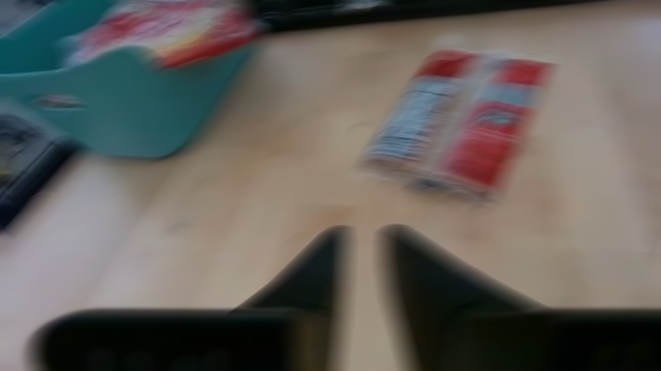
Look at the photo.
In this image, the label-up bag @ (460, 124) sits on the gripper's right.
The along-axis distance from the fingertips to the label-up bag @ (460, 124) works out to 0.179 metres.
